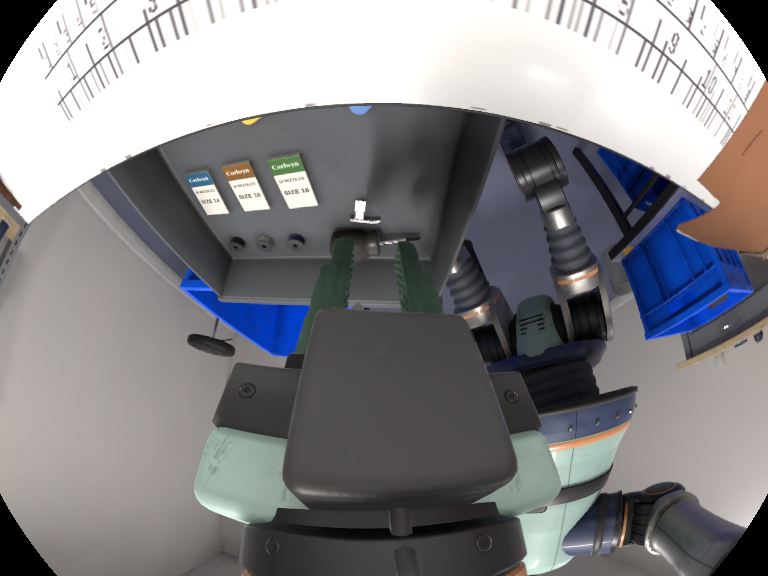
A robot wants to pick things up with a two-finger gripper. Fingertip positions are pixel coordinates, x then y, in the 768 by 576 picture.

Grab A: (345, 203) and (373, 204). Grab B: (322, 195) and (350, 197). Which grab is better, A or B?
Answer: A

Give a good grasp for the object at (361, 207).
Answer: [[340, 207], [393, 211]]

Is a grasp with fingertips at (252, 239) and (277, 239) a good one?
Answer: Yes

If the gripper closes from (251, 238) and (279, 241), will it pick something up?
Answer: Yes

